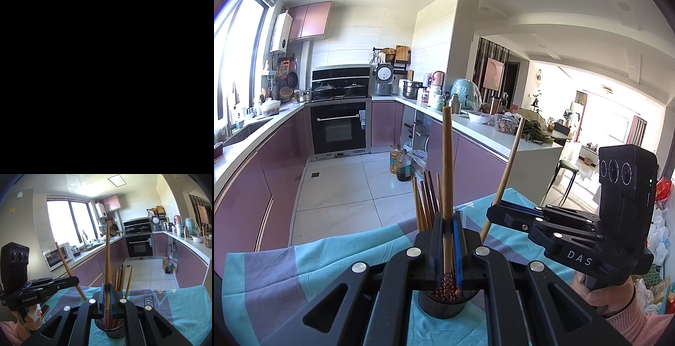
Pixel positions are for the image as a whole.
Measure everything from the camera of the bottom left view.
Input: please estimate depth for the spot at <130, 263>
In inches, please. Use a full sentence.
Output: Looking through the camera, the spot at <130, 263> is about 88.2 in away.
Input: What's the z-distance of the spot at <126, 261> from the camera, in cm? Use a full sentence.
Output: Looking through the camera, the spot at <126, 261> is about 240.4 cm away.
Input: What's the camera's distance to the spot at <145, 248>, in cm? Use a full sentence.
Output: The spot at <145, 248> appears at a camera distance of 206.7 cm.
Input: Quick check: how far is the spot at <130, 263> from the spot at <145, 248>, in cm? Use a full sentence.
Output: The distance from the spot at <130, 263> to the spot at <145, 248> is 58.7 cm.
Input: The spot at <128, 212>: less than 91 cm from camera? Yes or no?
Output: No
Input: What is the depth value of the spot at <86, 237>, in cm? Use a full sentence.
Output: The range from the camera to the spot at <86, 237> is 144.4 cm.
